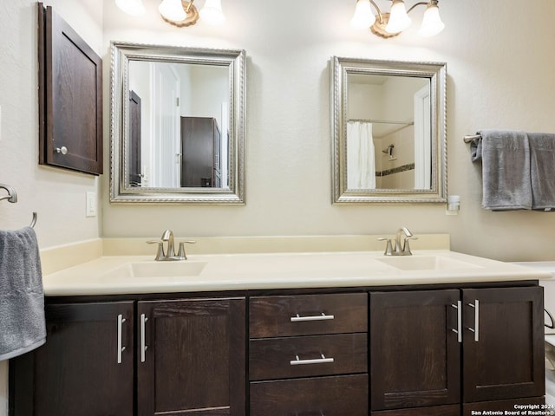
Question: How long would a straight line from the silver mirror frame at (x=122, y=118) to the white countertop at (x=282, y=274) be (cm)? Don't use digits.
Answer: One hundred ten centimetres.

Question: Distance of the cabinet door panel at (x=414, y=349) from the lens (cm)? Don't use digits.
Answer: One hundred thirty-one centimetres.

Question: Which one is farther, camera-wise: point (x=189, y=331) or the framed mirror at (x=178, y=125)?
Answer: The framed mirror at (x=178, y=125).

